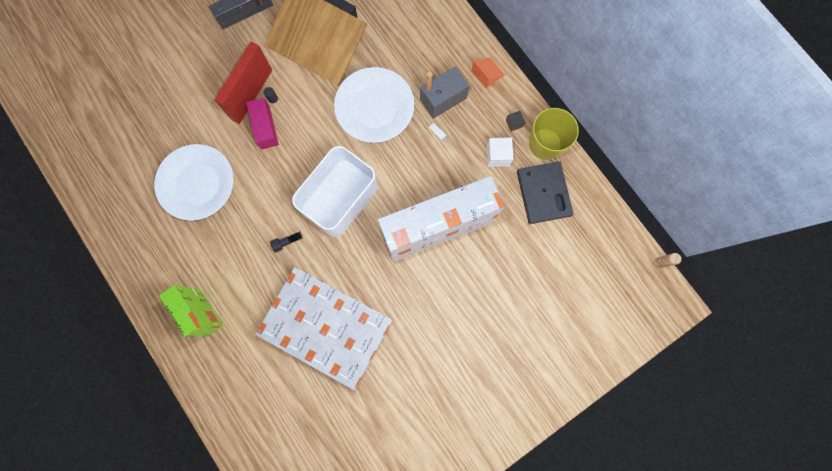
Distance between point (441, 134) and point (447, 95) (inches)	3
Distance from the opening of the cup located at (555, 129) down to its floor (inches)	3
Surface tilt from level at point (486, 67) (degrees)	38
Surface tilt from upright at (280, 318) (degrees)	90
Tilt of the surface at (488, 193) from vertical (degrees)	90
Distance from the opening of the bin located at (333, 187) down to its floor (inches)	3
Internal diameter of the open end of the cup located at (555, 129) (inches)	3
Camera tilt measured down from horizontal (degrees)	80
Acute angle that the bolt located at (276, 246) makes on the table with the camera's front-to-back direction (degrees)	65
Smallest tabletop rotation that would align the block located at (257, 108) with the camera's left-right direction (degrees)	75
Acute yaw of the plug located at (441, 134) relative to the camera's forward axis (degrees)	46
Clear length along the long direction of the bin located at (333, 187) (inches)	5
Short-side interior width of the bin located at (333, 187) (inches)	4
